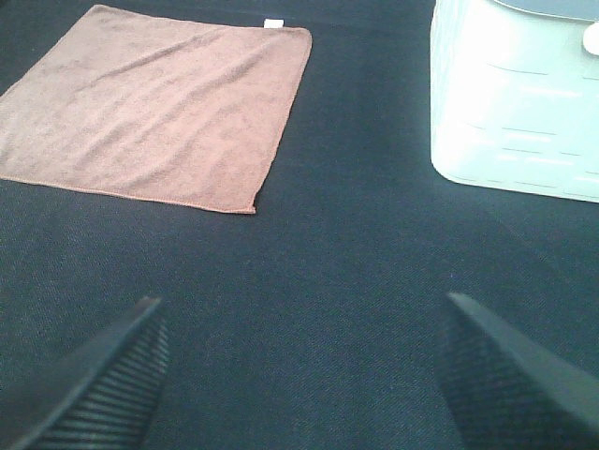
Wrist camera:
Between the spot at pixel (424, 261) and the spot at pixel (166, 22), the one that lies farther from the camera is the spot at pixel (166, 22).
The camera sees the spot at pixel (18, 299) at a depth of 39.1 centimeters.
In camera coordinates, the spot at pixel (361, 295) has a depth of 39.9 centimeters.
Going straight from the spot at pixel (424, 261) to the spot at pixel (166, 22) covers 50.3 centimeters.
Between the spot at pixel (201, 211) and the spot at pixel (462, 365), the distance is 37.6 centimeters.
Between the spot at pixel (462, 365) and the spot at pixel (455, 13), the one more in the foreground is the spot at pixel (462, 365).
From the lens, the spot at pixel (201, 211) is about 45.6 centimeters away.
